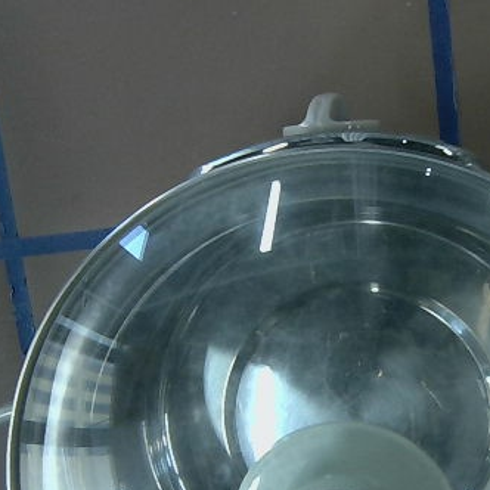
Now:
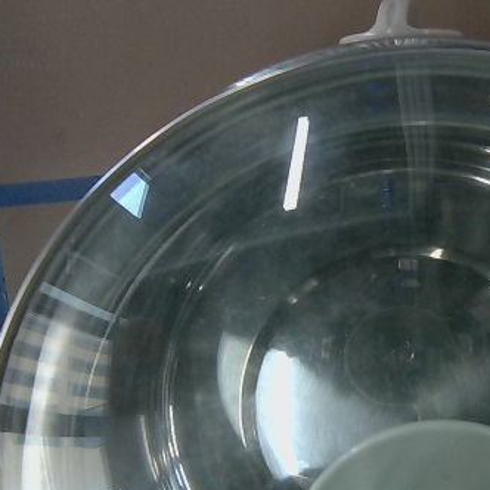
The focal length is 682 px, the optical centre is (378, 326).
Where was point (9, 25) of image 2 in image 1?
[34, 108]
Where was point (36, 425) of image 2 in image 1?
[52, 438]
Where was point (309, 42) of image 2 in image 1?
[277, 114]
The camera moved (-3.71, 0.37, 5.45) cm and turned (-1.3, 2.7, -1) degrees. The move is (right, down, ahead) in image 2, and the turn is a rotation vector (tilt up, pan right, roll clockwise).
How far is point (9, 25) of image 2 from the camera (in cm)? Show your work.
Same point in image 1: (34, 108)
Lens distortion: small
Corrected for the turn = (34, 108) rotated by (1.3, -2.7, 1) degrees = (-6, 79)
Shift in y = 79 - 25 = 54 px
Pixels from centre = 79 - 326 = -247 px
Depth = (focal length * move down - pixels from centre * move ahead) / shift = (682 * 0.37 - (-247) * 5.45) / 54 = (252.34 - (-1346.15)) / 54 = 1598.49 / 54 = 29.6 cm
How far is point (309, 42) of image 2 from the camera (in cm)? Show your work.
Same point in image 1: (277, 114)
Lens distortion: small
Corrected for the turn = (277, 114) rotated by (1.3, -2.7, 1) degrees = (247, 93)
Shift in x = 247 - 309 = -62 px
Pixels from centre = 247 - 378 = -131 px
Depth = (focal length * move right - pixels from centre * move ahead) / shift = (682 * (-3.71) - (-131) * 5.45) / (-62) = (-2530.22 - (-713.95)) / (-62) = -1816.27 / (-62) = 29.3 cm
